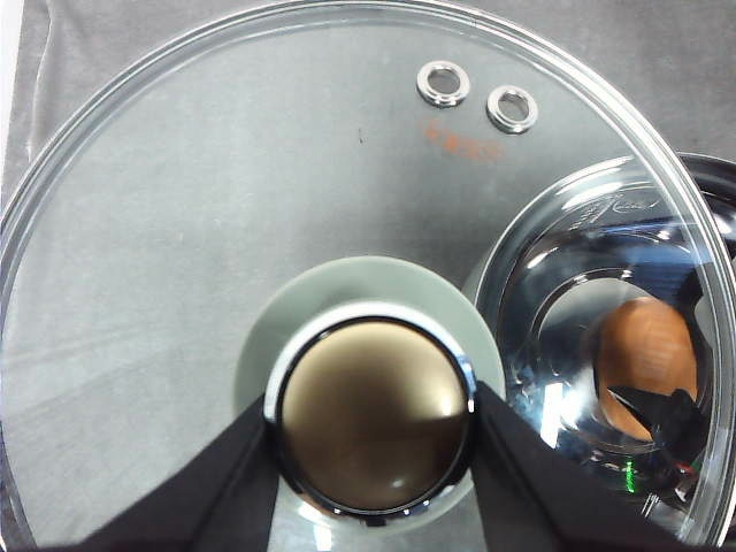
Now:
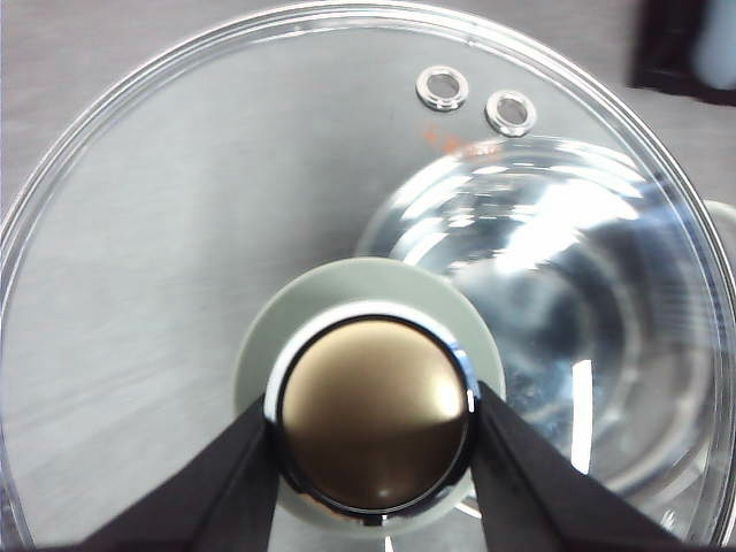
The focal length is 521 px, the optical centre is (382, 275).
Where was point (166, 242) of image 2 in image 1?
[284, 219]
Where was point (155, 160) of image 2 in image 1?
[283, 140]
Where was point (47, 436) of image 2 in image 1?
[156, 386]
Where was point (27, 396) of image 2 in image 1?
[142, 346]
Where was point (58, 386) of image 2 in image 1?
[171, 341]
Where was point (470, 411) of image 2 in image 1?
on the gripper
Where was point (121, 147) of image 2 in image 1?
[253, 124]
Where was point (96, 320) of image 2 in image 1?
[212, 284]
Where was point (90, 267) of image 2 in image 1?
[213, 234]
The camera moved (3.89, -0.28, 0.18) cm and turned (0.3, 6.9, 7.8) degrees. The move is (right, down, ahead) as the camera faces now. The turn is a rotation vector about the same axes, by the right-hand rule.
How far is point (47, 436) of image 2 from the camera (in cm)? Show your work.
Match in image 1: (156, 386)
Lens distortion: small
Without the rotation = (156, 386) rotated by (-0.3, -6.9, -7.8) degrees = (96, 432)
Disparity in x = 96 - 47 = 49 px
Pixels from centre = 96 - 382 = -286 px
Depth = (focal length * move right - pixels from centre * move ahead) / disparity = (521 * 3.89 - (-286) * 0.18) / 49 = (2026.69 - (-51.48)) / 49 = 2078.17 / 49 = 42.4 cm
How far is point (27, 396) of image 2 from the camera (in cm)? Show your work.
Match in image 1: (142, 346)
Lens distortion: small
Without the rotation = (142, 346) rotated by (-0.3, -6.9, -7.8) degrees = (74, 392)
Disparity in x = 74 - 27 = 47 px
Pixels from centre = 74 - 382 = -308 px
Depth = (focal length * move right - pixels from centre * move ahead) / disparity = (521 * 3.89 - (-308) * 0.18) / 47 = (2026.69 - (-55.44)) / 47 = 2082.13 / 47 = 44.3 cm
